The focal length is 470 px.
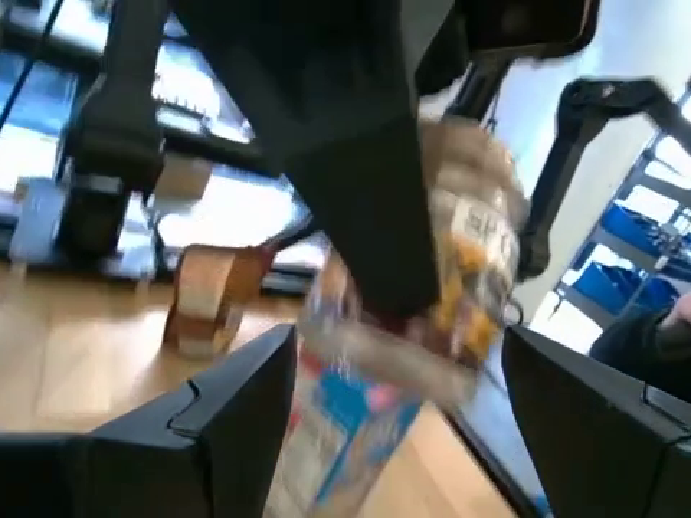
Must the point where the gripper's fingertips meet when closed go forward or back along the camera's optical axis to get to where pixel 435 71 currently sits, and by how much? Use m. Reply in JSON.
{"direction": "forward", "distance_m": 0.051}

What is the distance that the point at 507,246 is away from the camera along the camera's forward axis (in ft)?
0.34

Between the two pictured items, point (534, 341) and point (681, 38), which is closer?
point (534, 341)

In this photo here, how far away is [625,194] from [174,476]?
3.39 meters

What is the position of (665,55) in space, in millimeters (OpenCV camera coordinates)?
(1544, -982, 2196)

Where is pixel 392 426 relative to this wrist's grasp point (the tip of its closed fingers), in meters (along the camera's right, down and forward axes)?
(0.018, 0.089, 0.192)

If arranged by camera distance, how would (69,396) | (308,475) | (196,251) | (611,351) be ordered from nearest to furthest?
(308,475), (69,396), (196,251), (611,351)

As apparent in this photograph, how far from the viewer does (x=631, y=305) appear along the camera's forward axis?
2.59m

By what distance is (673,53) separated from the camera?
2.19m

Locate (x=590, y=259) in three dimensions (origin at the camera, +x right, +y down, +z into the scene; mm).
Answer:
(1524, 5, 2843)

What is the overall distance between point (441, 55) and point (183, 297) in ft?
1.04

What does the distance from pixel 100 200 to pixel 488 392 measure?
500 mm

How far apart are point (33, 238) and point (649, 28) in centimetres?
269.5

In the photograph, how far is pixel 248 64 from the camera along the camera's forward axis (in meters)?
0.10

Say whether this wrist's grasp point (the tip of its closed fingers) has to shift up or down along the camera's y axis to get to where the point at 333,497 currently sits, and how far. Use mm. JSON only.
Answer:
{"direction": "down", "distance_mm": 132}

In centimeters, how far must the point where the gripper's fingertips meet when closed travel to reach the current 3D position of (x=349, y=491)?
24.1

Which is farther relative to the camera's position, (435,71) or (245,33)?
(435,71)

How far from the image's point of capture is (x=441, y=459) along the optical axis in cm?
44.5

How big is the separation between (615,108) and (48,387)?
2.233 ft

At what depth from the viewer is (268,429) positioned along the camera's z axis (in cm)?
8.5

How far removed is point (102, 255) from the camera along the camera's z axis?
0.48m

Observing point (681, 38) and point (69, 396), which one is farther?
point (681, 38)

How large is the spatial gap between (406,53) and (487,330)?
5.8 cm

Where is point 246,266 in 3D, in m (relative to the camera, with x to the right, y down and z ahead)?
(-0.085, 0.007, 0.407)

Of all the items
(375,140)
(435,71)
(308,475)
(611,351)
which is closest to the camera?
(375,140)

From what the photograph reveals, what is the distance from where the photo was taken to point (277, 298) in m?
0.60

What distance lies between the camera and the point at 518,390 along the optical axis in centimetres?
9.5
